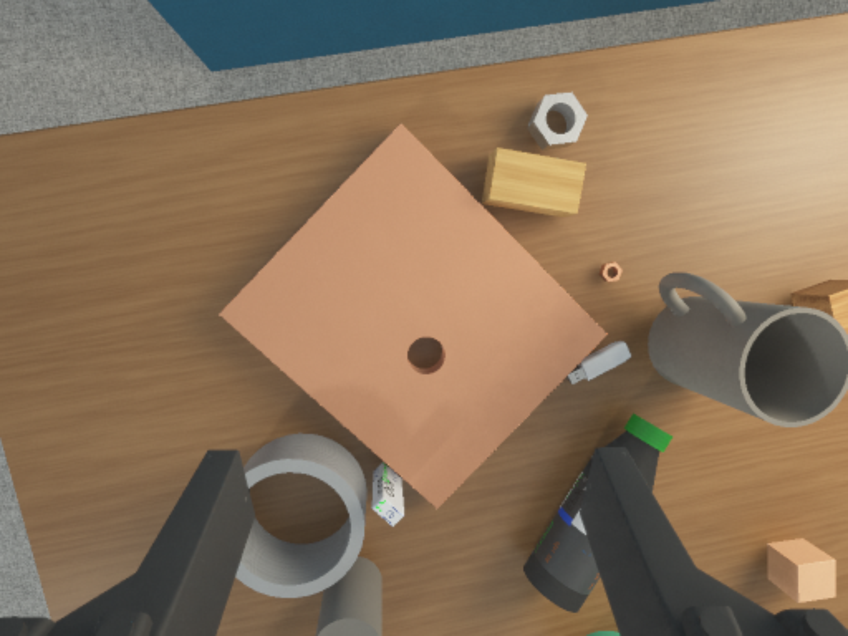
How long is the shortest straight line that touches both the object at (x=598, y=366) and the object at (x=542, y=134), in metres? 0.146
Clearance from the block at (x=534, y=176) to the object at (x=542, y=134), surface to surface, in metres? 0.010
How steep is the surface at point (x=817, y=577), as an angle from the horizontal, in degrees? 0
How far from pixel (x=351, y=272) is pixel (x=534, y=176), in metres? 0.136
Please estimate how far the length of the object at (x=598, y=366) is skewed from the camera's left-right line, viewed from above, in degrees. 27
